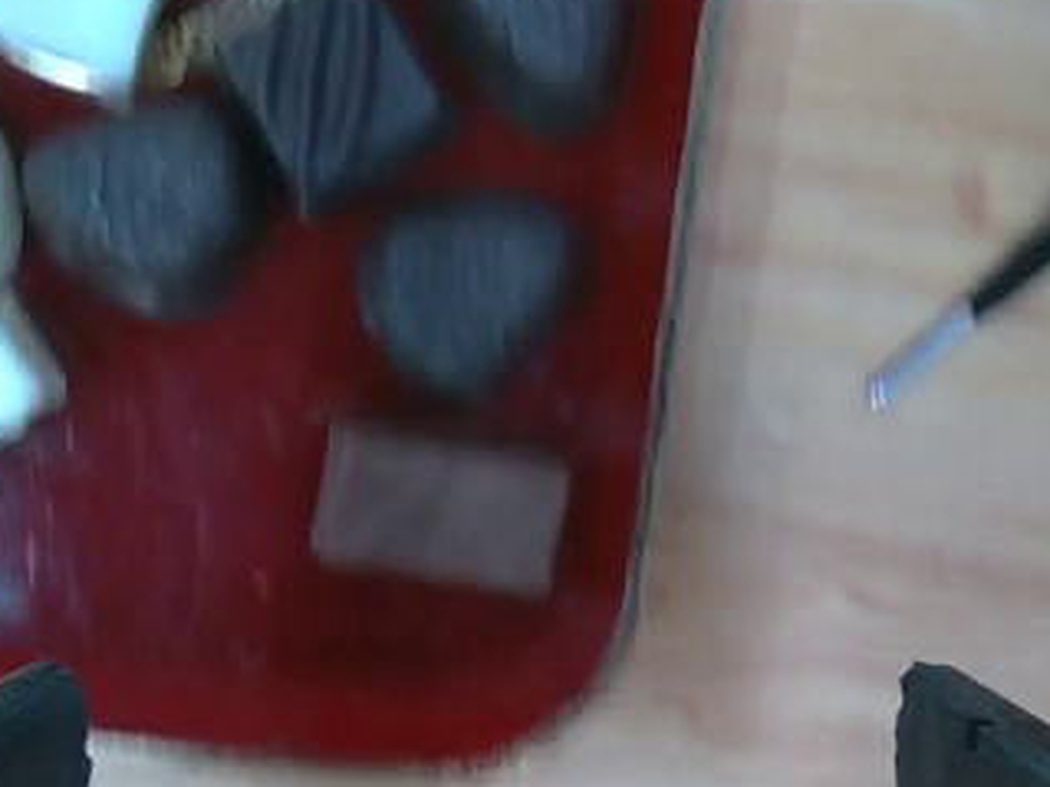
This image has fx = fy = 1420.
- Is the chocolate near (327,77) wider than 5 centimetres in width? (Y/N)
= N.
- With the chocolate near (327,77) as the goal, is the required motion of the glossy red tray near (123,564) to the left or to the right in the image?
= right
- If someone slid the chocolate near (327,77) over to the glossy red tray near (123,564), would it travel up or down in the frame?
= down
